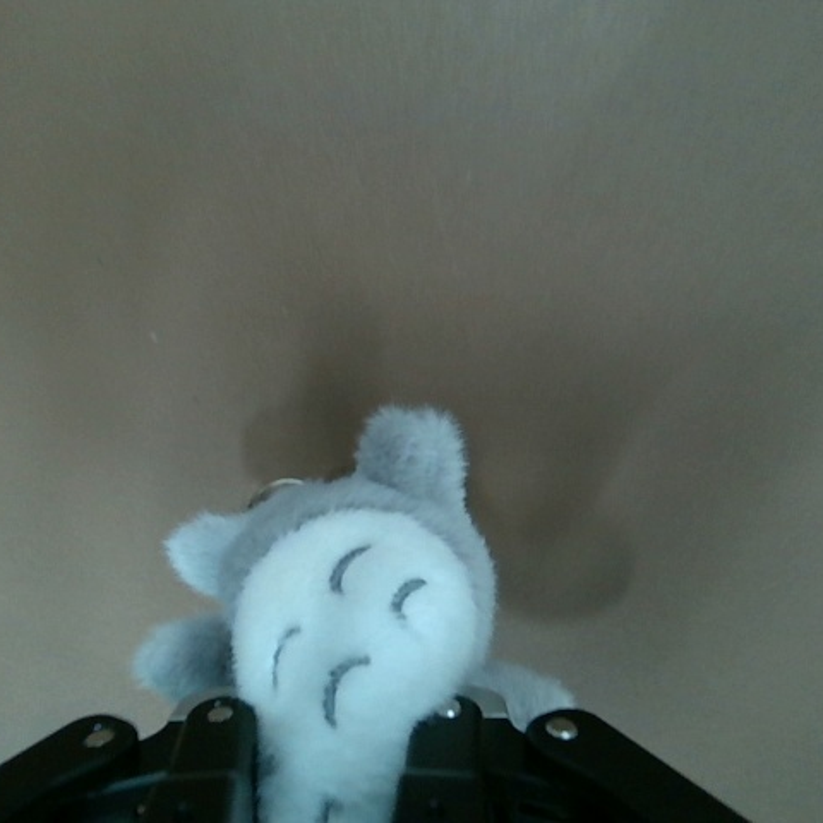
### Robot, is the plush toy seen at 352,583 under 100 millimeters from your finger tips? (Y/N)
Y.

